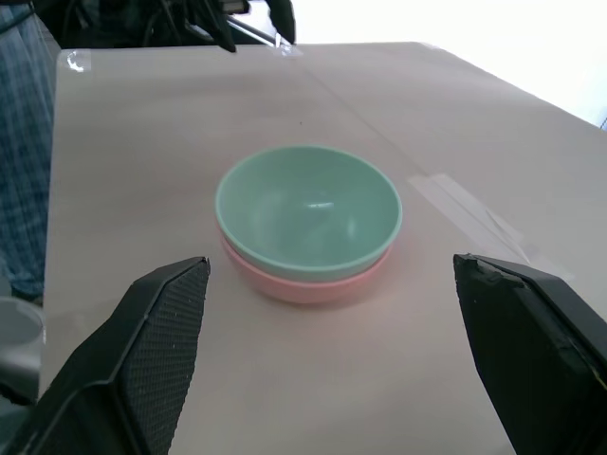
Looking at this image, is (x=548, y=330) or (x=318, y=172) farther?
(x=318, y=172)

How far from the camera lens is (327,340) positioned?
0.864ft

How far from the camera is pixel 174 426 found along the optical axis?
0.247ft

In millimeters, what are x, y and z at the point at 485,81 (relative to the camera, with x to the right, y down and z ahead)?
(402, -317, 794)

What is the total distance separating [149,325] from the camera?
6.6 cm

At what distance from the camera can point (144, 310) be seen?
68 millimetres

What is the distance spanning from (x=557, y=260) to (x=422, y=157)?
0.646ft

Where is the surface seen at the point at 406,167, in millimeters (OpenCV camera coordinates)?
(134, -75, 461)

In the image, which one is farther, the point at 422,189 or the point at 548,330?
the point at 422,189

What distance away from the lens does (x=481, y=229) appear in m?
0.383

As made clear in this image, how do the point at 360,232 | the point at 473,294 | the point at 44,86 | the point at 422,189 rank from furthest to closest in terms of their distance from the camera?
the point at 44,86 → the point at 422,189 → the point at 360,232 → the point at 473,294

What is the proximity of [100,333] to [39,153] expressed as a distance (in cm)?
89.6

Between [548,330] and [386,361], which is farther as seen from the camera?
[386,361]

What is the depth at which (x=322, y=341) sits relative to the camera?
0.262 metres

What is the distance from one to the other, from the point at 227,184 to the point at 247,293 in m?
0.084

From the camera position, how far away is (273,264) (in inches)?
9.24

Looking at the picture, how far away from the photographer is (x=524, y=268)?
80 millimetres

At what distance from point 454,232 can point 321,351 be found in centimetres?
20.1

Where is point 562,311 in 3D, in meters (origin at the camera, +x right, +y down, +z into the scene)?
(0.047, 0.015, 0.065)

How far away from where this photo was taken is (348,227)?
32.5cm

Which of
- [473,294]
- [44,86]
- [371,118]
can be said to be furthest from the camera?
[44,86]

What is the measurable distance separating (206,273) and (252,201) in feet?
0.711
